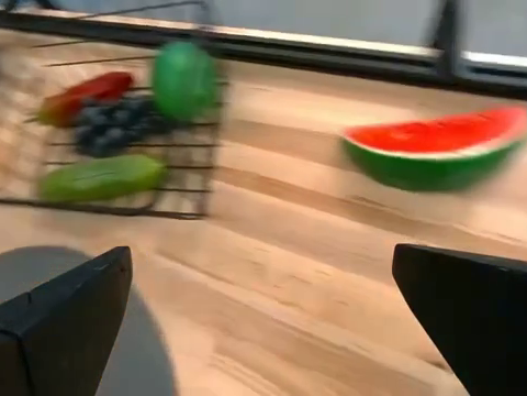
Which edge of the cucumber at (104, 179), right or left as the camera sees it, should a person grab to hold it at the end nearest the gripper?
right
If this photo were mirrored left to right, would the cucumber end up on the left half?
no
